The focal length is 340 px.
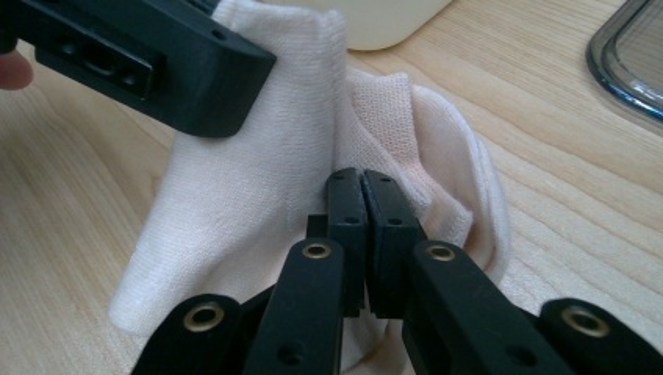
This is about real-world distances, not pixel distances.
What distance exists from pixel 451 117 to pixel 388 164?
22mm

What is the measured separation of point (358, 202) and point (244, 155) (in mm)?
27

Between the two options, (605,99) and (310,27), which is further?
(605,99)

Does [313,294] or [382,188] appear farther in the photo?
[382,188]

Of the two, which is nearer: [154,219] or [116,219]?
[154,219]

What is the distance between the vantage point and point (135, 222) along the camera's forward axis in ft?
0.411

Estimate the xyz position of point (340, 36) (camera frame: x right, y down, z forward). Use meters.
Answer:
(0.002, -0.035, 0.078)

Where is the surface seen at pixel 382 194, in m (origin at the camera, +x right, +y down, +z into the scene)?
(0.012, 0.002, 0.080)

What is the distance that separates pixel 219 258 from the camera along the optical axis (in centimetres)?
7.6

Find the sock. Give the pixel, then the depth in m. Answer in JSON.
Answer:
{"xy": [250, 211], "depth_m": 0.077}

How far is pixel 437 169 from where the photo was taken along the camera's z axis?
102mm

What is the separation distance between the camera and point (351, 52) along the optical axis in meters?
0.157

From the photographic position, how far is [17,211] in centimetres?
13.2

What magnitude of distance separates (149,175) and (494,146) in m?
0.134

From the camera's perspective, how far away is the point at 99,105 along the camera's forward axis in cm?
15.6

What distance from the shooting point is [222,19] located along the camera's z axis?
68mm

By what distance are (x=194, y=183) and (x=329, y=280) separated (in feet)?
0.124

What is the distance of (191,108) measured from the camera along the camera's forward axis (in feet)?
0.223
